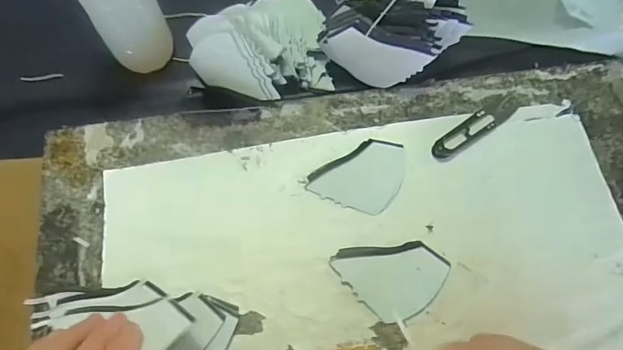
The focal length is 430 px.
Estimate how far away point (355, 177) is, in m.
0.392
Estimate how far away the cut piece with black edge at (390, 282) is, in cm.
36.2
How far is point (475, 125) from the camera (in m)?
0.403
